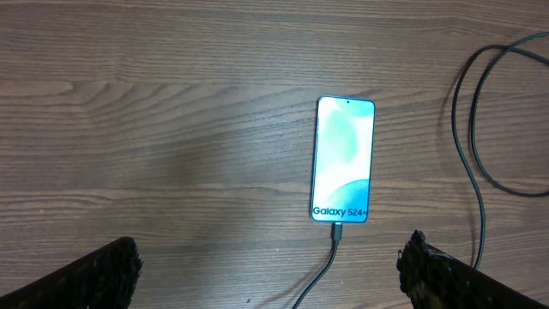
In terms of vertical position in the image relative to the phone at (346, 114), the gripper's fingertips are further down.
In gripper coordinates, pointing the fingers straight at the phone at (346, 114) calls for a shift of 90mm right and 37mm down.
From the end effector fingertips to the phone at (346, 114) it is 285mm.
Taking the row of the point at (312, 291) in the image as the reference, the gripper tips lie above it.
